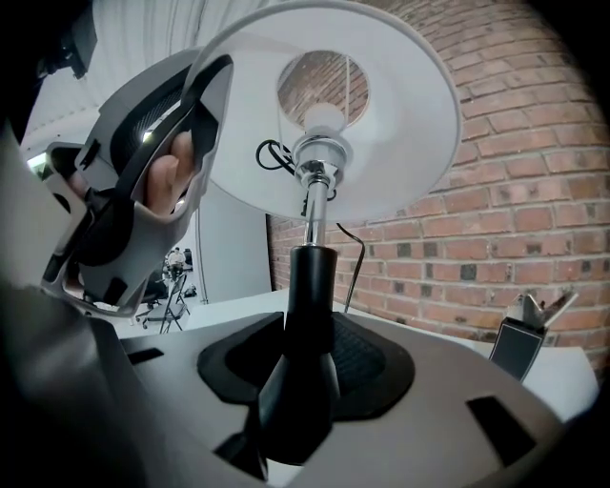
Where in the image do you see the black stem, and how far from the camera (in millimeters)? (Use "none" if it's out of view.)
(310,287), 96 mm
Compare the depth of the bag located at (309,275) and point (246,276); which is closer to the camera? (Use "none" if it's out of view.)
none
